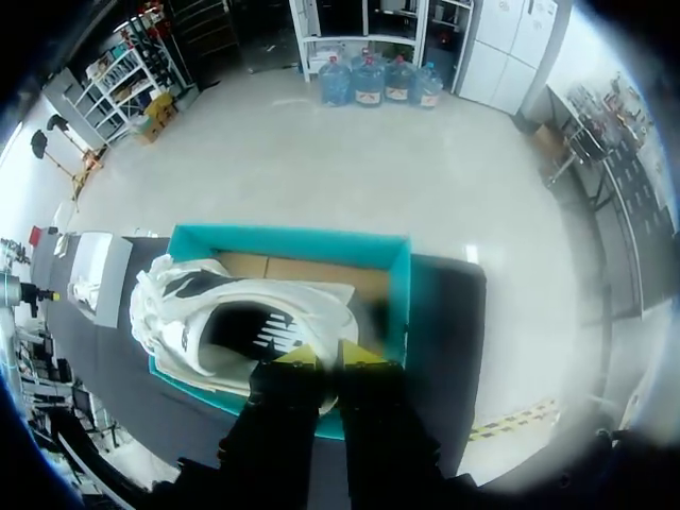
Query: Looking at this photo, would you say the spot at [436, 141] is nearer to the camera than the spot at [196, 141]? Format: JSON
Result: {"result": true}
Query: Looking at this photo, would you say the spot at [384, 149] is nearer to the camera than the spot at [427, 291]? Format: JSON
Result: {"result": false}
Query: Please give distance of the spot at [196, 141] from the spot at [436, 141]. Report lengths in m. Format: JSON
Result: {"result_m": 2.29}
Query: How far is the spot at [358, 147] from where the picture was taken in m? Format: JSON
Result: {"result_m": 1.49}
